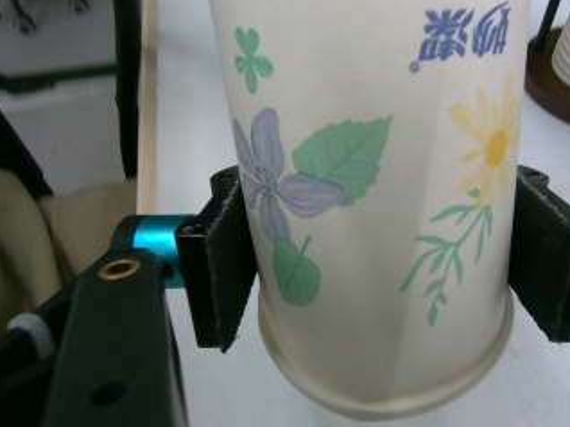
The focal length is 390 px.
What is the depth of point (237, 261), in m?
0.086
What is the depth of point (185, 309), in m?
0.173
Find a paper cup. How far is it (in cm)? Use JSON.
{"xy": [373, 81], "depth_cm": 6.0}
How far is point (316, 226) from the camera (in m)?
0.072
